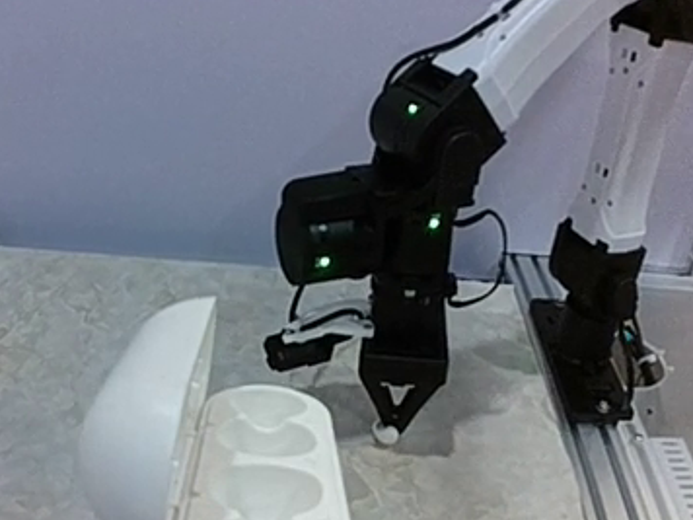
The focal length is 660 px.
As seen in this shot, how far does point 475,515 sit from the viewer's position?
48.7 cm

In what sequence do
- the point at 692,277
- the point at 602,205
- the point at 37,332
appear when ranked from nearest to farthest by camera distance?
the point at 602,205
the point at 37,332
the point at 692,277

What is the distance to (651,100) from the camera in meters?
0.50

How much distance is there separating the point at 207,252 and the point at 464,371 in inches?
15.24

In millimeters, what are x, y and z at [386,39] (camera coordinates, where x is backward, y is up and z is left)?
(-724, 248, -49)

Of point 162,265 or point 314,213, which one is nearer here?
point 314,213

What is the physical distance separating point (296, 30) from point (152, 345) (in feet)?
2.23

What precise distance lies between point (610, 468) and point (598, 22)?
36.6cm

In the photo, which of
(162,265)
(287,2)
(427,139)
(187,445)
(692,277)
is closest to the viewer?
(187,445)

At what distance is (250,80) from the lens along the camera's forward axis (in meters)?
0.75

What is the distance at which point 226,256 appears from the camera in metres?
0.86

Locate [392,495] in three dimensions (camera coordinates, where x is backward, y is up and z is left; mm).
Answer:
(-500, -185, -39)

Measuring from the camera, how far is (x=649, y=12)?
0.46m

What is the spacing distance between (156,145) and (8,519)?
49.4cm

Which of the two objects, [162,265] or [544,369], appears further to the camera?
[162,265]

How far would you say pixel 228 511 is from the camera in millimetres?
83

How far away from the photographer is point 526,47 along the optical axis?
0.42 metres

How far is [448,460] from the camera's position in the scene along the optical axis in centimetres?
53.8

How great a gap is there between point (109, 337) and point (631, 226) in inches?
20.28

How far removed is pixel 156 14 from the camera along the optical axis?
2.322ft

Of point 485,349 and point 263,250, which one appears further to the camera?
point 263,250

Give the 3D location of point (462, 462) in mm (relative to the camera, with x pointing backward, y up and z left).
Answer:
(-538, -169, -100)

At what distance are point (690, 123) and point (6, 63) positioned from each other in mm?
867
